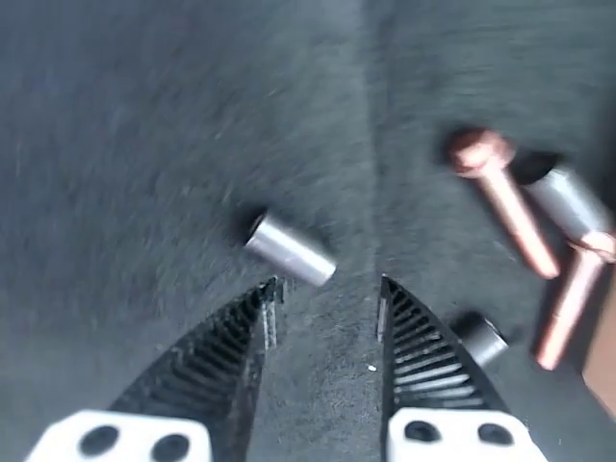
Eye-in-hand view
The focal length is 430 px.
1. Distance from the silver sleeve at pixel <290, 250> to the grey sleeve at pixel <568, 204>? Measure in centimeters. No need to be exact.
Approx. 11 cm.
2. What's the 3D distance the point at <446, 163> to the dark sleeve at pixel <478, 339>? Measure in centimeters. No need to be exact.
Approx. 8 cm.
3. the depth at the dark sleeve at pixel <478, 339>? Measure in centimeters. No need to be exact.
Approx. 19 cm.
